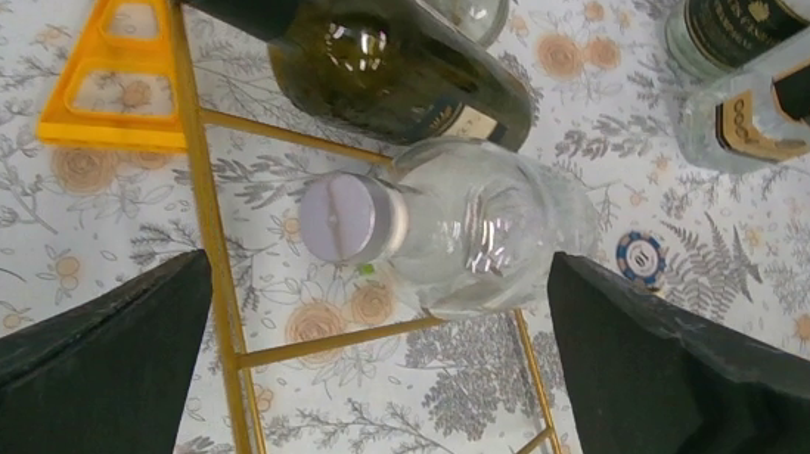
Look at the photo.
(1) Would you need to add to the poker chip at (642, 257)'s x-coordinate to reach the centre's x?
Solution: No
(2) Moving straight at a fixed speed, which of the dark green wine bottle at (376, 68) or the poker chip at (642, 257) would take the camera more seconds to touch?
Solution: The poker chip
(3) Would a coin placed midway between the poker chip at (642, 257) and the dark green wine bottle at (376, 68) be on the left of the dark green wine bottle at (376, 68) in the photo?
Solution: No
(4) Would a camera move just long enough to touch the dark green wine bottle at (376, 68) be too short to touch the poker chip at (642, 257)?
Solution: Yes
